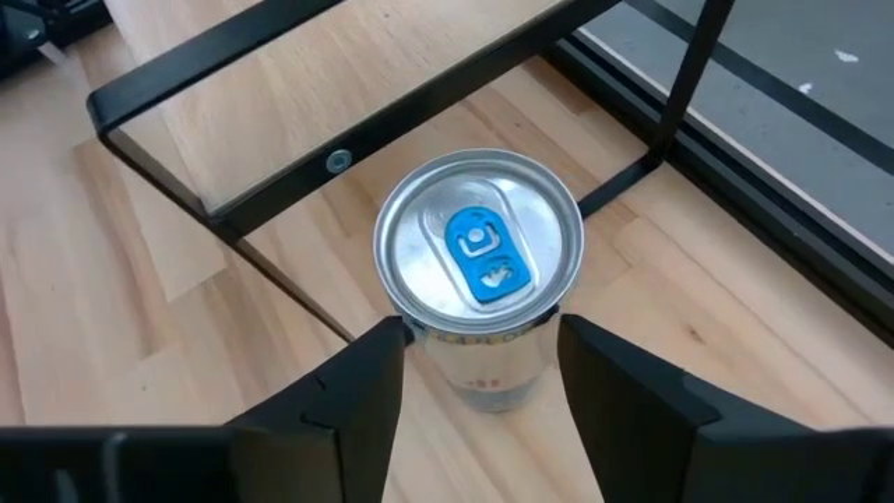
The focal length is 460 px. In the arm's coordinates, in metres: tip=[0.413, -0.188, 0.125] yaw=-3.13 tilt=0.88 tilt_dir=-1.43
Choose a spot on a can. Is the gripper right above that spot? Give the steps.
Can: pixel (479, 224)
Spot straight below the gripper: (485, 331)
Gap right in the picture ≈ 0.001 m
Gap up in the picture ≈ 0.023 m
Picture right, in the arm's axes = (cos(yaw), sin(yaw)) = (cos(-3.13), sin(-3.13)) = (-1.000, -0.012)
Picture up, in the arm's axes = (-sin(yaw), cos(yaw)) = (0.012, -1.000)
Move = gap right × picture right + gap up × picture up = 0.001 × (-1.000, -0.012) + 0.023 × (0.012, -1.000) = (-0.001, -0.023) m
Goal = tip + move = (0.413, -0.188) + (-0.001, -0.023) = (0.412, -0.211) m
Length of the move = √((-0.001)² + (-0.023)²) = 0.023 m
Lined up (within 0.02 m)? 0.023 ≥ 0.02, so no
